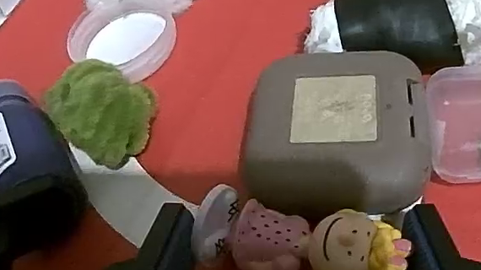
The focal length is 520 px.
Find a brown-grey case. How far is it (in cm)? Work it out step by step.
Position in the image: (332, 126)
Endpoints: (245, 138), (428, 130)
Size in the image = sqrt((428 - 245)^2 + (138 - 130)^2) = 183 px
Actual size: about 4.7 cm
Depth = focal length * actual size / size in the image = 520 * 4.7 / 183 = 13.4 cm
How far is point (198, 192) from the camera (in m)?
0.145
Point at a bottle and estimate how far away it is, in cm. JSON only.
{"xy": [15, 137], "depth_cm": 12.8}
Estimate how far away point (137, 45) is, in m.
0.175
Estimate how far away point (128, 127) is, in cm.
14.4
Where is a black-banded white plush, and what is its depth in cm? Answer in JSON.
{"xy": [406, 20], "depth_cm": 15.1}
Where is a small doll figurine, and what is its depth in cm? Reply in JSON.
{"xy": [306, 237], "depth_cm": 11.6}
